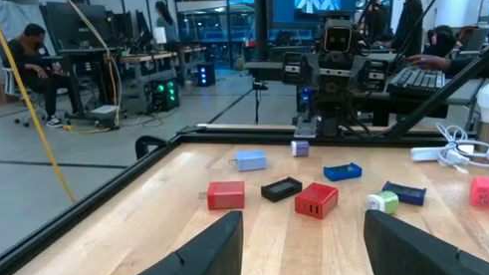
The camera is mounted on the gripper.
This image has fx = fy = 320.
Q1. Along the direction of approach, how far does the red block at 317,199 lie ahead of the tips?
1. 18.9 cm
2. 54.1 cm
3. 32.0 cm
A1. 3. 32.0 cm

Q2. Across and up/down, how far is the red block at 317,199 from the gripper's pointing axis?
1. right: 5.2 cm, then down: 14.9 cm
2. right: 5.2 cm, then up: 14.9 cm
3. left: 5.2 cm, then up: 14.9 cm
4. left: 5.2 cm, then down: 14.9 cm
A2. 1. right: 5.2 cm, then down: 14.9 cm

